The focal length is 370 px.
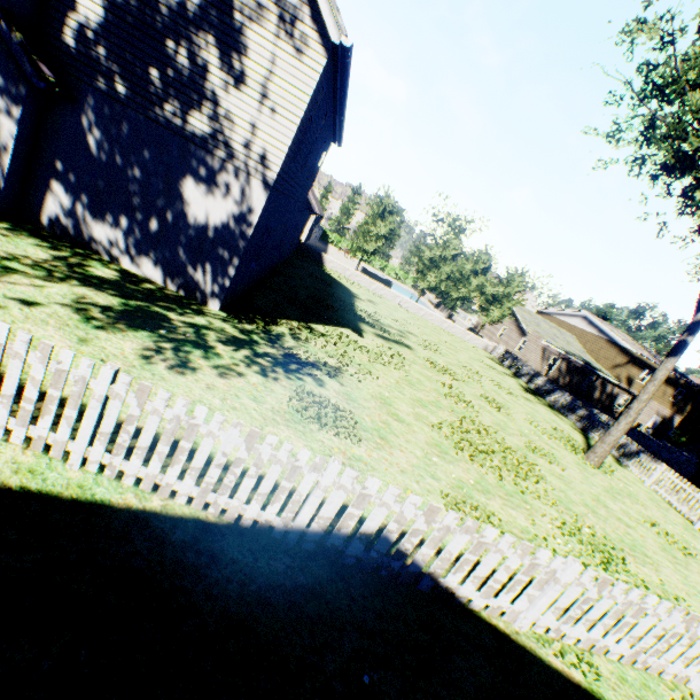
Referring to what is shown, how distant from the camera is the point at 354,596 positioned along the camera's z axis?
169 inches

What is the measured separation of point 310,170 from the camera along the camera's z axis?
47.2ft

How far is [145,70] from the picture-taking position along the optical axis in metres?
8.11

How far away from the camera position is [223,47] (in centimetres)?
803

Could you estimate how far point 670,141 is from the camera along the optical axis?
1448 centimetres

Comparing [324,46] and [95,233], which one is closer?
[324,46]

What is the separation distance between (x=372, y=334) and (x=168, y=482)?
1330 centimetres

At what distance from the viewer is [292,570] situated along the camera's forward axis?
418cm

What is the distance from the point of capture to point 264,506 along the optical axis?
4.80 metres

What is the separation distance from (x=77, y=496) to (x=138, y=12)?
31.9 ft

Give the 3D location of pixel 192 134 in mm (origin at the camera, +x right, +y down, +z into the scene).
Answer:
(-3676, -5027, 8555)

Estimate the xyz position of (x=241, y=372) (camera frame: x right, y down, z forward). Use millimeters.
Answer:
(-2238, 463, 7640)

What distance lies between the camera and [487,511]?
7579mm

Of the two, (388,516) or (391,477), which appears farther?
(391,477)

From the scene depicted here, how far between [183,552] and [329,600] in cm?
166

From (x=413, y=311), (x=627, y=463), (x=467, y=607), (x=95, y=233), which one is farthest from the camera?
(x=413, y=311)

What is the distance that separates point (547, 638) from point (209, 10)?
1296cm

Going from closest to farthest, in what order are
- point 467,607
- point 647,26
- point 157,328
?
point 467,607 → point 157,328 → point 647,26

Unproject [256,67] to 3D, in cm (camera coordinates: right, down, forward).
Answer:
(-209, -634, 817)

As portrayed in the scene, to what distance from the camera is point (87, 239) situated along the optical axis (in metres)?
9.22

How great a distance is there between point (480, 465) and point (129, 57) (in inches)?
494

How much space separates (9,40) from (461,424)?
14103mm

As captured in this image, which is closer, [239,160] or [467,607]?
[467,607]
